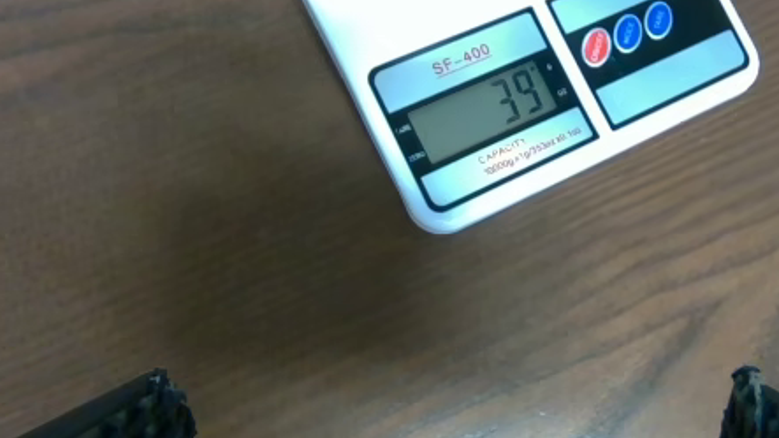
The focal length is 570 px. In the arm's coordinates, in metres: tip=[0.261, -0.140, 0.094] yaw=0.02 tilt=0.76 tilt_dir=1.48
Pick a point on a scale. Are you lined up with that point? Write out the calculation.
Scale: pixel (531, 29)
Going straight down, the gripper lands at: (424, 403)
Offset right in the image ≈ 0.034 m
Offset up in the image ≈ 0.131 m
Image right, in the arm's axes = (cos(yaw), sin(yaw)) = (cos(0.02), sin(0.02)) = (1.000, 0.020)
Image up, in the arm's axes = (-sin(yaw), cos(yaw)) = (-0.020, 1.000)
Move = offset right × image right + offset up × image up = 0.034 × (1.000, 0.020) + 0.131 × (-0.020, 1.000) = (0.031, 0.132) m
New position = tip + move = (0.261, -0.140) + (0.031, 0.132) = (0.292, -0.008) m
Distance to move = √(0.031² + 0.132²) = 0.136 m
Lined up (within 0.02 m)? 0.136 ≥ 0.02, so no
